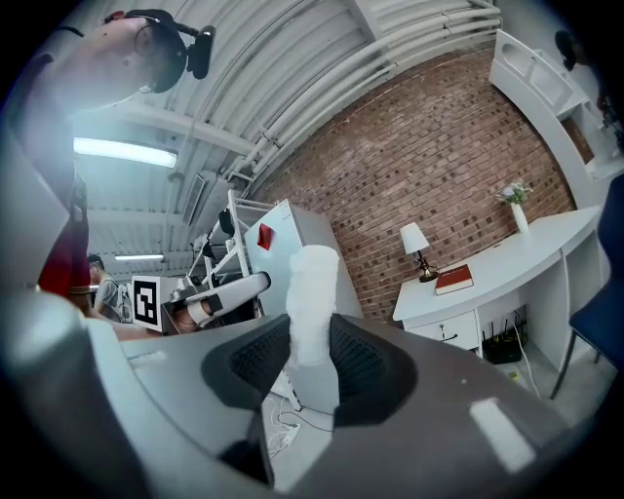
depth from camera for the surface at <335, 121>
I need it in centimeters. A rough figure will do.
It's 136 cm away.
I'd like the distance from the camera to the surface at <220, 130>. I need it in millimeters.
1335 mm from the camera.
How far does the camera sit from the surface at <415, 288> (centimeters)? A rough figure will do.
I'd say 77 cm.
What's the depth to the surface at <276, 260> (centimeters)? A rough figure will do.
Around 94 cm.
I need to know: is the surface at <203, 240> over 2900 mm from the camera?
No
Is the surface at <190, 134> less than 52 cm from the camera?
No
